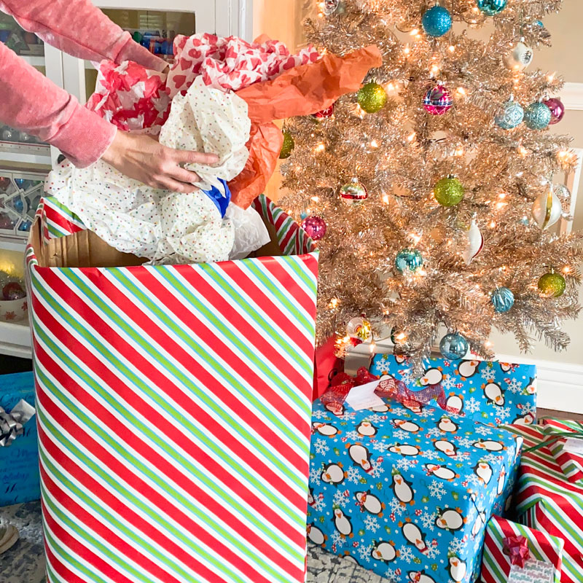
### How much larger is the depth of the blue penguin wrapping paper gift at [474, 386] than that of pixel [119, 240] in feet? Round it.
Around 3 ft, I think.

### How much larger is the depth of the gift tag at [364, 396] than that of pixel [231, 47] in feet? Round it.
Around 2 ft, I think.

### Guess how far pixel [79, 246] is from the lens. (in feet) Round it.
It's about 5 ft away.

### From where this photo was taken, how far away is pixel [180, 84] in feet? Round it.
That's 4 ft.

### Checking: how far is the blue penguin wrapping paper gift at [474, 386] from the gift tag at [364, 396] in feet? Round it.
1 ft

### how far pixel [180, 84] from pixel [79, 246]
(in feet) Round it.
About 1 ft apart.

